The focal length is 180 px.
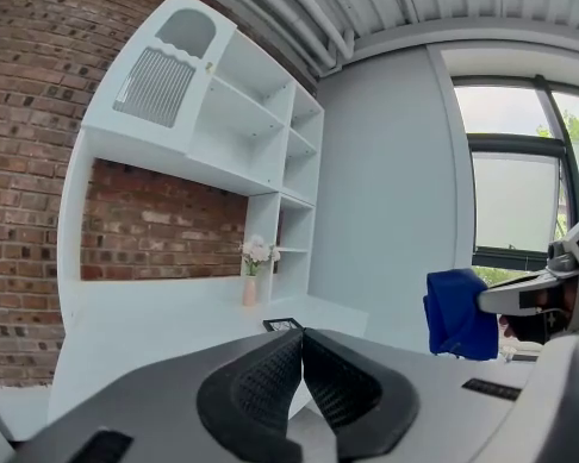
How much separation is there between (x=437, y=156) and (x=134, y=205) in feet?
5.016

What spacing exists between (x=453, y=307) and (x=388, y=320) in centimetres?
93.5

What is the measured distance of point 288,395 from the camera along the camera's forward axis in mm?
83

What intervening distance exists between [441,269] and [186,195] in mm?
1331

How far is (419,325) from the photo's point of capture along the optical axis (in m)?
0.792

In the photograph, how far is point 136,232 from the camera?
23.92 inches

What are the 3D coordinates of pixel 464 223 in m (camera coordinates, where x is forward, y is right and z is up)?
(0.717, 0.920, 0.053)

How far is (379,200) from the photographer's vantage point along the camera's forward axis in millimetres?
1029

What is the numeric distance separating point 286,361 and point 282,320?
0.558 metres

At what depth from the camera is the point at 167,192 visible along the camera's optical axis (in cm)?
69.5

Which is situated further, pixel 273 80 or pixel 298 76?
pixel 298 76

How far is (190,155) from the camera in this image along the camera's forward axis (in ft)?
1.584

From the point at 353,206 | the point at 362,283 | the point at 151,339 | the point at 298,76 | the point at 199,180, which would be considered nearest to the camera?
the point at 151,339

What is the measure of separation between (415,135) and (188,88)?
3.932ft

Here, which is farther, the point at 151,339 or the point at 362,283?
the point at 362,283

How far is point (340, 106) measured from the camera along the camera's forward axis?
4.200ft

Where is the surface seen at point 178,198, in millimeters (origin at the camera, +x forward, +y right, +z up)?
(734, -496, 151)

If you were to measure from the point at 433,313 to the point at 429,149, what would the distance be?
1104mm

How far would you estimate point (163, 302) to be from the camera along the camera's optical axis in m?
0.589

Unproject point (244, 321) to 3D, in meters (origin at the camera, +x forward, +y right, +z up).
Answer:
(0.571, -0.156, -0.310)

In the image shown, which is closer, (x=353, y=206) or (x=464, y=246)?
(x=464, y=246)

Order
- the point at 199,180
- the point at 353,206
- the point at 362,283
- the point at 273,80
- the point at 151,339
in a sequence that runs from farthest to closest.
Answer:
the point at 353,206 > the point at 362,283 > the point at 273,80 > the point at 199,180 > the point at 151,339

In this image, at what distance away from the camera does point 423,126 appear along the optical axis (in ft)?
2.865
